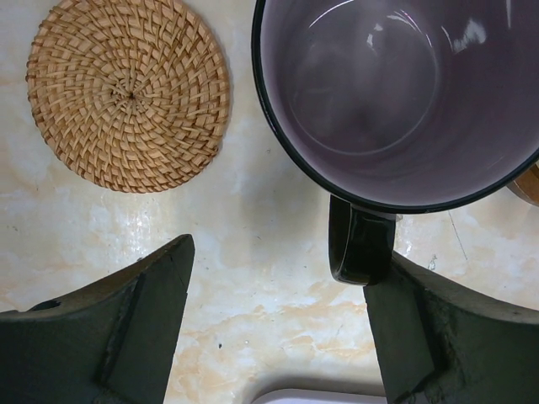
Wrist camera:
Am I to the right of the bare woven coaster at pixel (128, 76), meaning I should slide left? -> yes
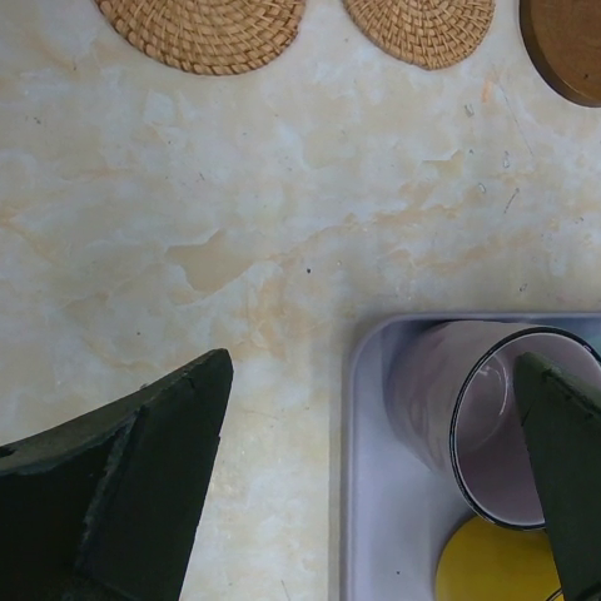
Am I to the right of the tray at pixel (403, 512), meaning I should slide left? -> no
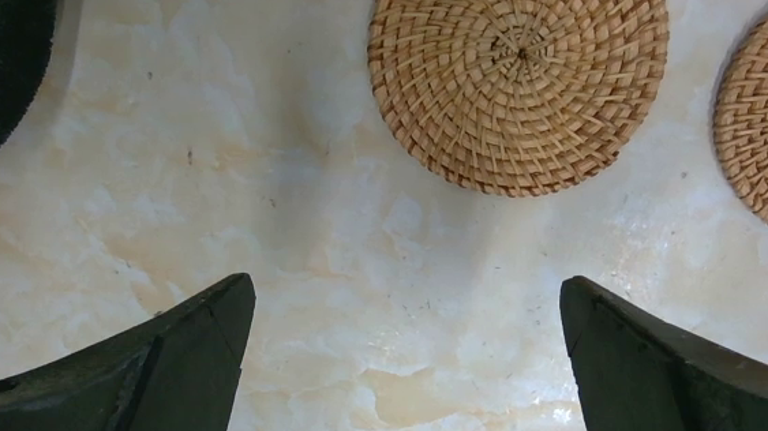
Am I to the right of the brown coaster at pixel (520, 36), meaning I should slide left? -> no
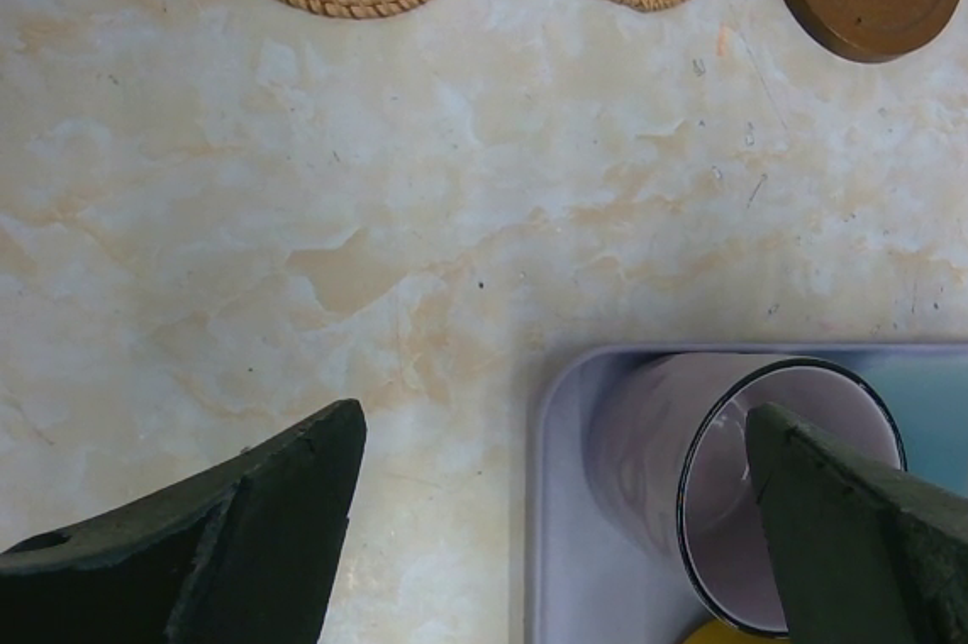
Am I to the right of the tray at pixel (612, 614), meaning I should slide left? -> no
